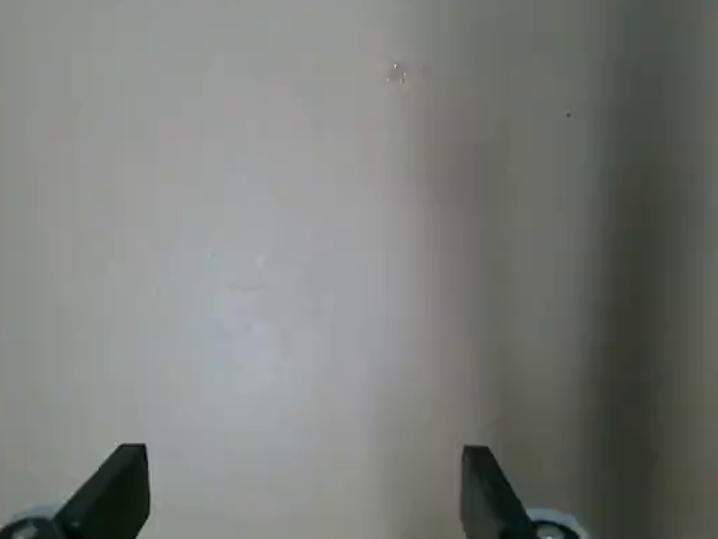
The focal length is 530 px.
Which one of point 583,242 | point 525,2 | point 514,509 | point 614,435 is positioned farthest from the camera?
point 614,435

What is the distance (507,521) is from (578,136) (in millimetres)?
518

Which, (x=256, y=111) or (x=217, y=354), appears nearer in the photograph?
(x=256, y=111)

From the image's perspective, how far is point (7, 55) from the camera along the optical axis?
21.12 inches

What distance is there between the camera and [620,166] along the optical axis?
0.55 metres

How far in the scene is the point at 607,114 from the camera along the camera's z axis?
0.55 m

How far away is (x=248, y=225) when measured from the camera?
568 mm

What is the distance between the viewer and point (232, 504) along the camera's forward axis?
0.63 m

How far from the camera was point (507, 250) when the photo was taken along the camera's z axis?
570mm

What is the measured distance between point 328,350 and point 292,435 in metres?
0.11

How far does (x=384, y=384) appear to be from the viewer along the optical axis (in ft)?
1.96

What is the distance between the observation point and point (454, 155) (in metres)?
0.55

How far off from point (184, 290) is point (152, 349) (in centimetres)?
8.0

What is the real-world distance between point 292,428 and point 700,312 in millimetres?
465

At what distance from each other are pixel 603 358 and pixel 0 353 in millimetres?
684

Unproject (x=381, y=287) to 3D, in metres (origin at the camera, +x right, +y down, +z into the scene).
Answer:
(0.024, 0.020, 0.579)

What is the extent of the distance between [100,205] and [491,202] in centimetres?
41.7

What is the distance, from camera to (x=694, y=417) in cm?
60.1

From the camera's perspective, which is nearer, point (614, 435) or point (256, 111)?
point (256, 111)

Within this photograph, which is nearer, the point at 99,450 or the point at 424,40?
the point at 424,40

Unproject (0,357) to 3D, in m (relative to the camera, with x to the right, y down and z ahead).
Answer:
(-0.417, 0.102, 0.595)

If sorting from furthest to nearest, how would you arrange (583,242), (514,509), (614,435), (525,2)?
(614,435)
(583,242)
(525,2)
(514,509)

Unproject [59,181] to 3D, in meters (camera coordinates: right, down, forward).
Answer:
(-0.323, -0.095, 0.560)
